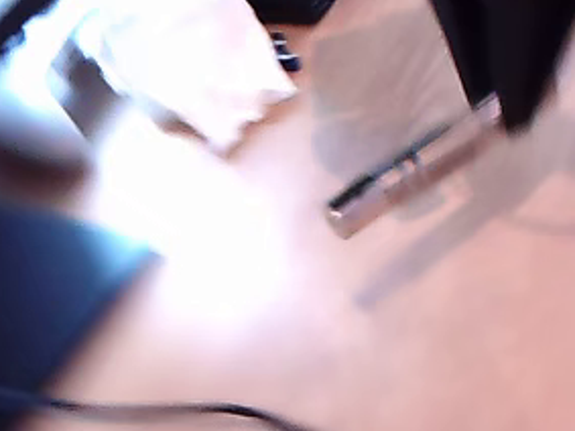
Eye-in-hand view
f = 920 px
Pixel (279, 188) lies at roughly 53.6 centimeters from the camera.
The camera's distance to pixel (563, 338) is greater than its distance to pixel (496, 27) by 6.2 centimeters.
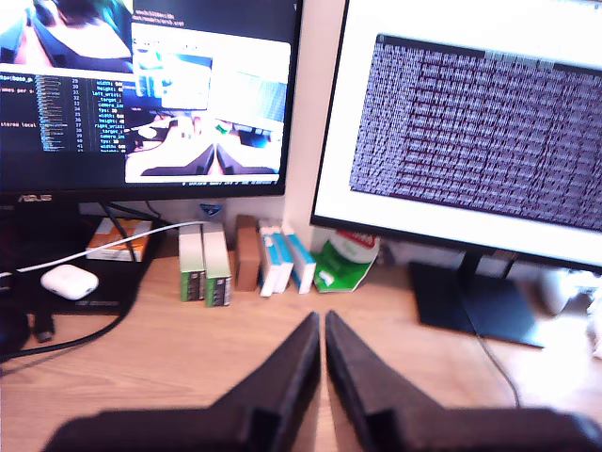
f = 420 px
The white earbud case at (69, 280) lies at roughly 54.3 centimeters from the camera.
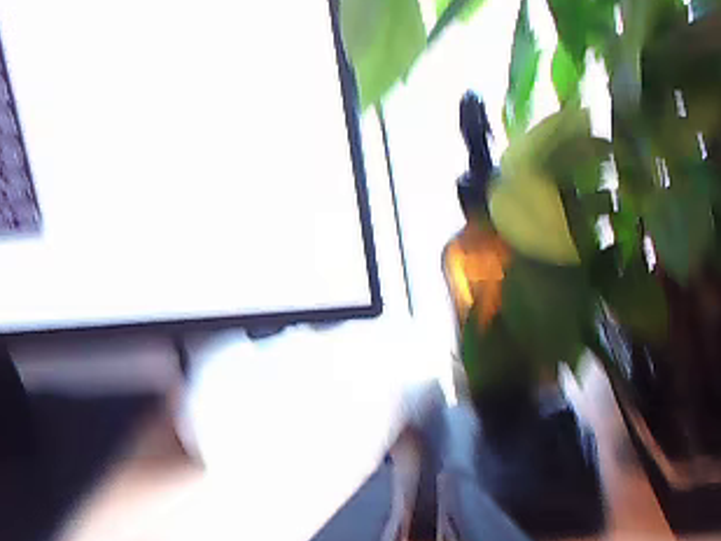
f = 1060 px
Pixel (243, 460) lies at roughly 55.3 centimeters from the camera.
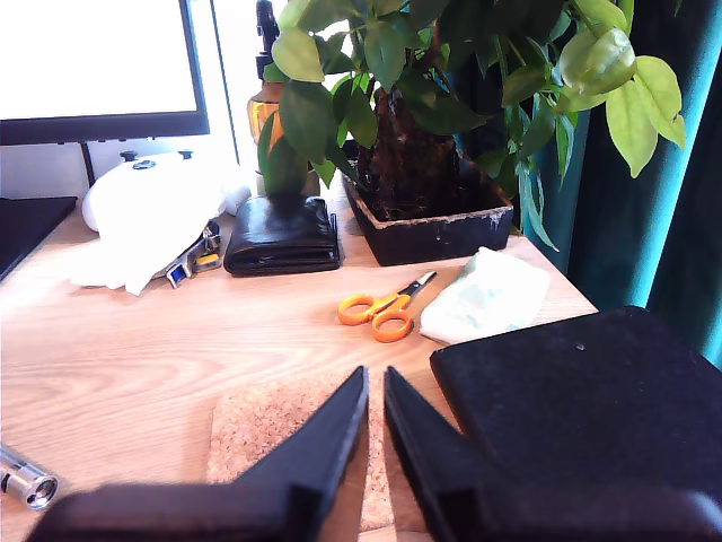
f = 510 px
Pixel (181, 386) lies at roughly 31.6 centimeters from the camera.
